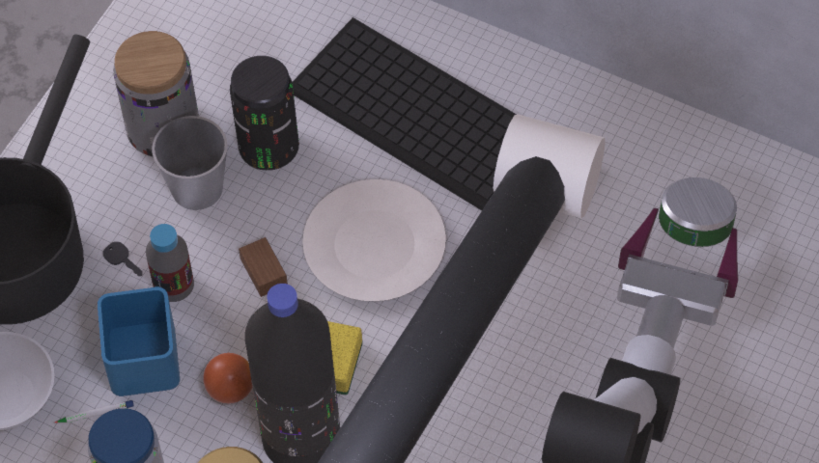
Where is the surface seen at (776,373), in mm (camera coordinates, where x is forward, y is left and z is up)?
(2718, -412, -160)

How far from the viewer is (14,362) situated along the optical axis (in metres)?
2.739

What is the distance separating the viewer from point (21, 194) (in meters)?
2.840

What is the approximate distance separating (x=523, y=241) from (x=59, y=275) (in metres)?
0.644

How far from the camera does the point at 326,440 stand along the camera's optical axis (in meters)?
2.631

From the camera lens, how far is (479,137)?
287.5 centimetres

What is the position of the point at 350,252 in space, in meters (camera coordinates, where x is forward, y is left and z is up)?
(2.811, 0.069, -0.024)

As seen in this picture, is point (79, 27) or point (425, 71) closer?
point (425, 71)

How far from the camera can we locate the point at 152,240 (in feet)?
8.866

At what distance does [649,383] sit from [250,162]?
61.8cm

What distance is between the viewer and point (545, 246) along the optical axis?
2.813 meters

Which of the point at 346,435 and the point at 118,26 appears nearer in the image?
the point at 346,435

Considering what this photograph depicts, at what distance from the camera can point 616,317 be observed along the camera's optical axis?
9.058ft

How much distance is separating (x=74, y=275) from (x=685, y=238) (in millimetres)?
698

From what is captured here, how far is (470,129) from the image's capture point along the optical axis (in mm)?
2885

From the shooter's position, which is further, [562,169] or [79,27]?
[79,27]

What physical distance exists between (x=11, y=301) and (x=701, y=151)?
828mm
